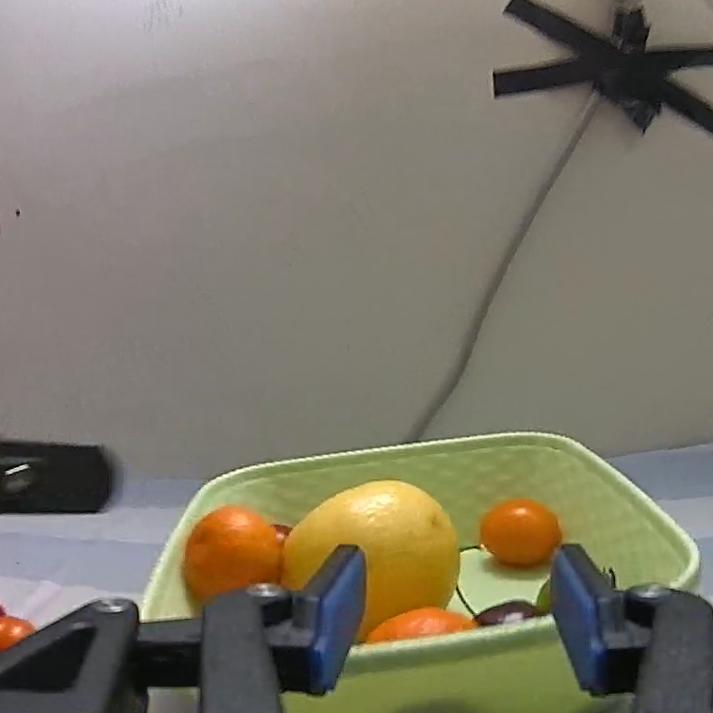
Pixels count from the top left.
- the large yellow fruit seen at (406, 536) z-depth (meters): 0.23
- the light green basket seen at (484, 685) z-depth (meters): 0.18
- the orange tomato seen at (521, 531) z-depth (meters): 0.29
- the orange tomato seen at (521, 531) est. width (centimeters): 4
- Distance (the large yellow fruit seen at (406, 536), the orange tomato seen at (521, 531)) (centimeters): 8
